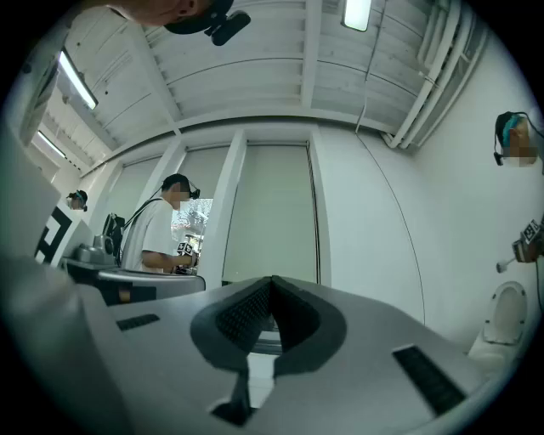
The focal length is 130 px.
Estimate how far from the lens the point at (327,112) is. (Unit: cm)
Approximately 109.1 centimeters.
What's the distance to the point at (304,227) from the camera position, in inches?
Approximately 40.0 inches.
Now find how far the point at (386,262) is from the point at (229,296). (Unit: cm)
Approximately 104.2 centimeters.
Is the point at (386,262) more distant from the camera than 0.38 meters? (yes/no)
Yes.
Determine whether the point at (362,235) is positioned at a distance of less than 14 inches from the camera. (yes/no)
No.
